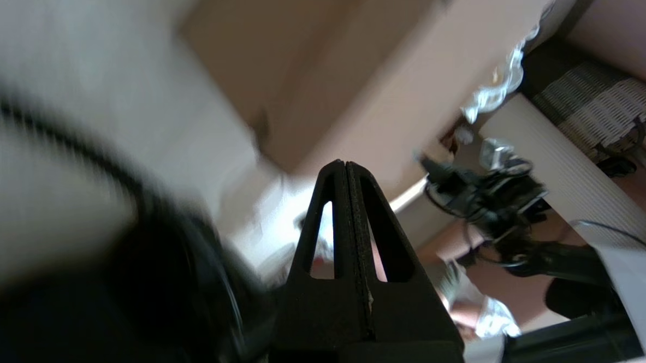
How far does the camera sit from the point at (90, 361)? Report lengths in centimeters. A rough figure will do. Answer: 31 cm
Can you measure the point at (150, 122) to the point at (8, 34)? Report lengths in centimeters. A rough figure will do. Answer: 15 cm
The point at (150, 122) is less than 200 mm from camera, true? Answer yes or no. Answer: no
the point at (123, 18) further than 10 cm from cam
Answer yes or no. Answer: yes
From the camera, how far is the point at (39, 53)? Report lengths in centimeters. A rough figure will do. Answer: 25 cm
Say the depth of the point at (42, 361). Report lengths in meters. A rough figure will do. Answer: 0.31 m
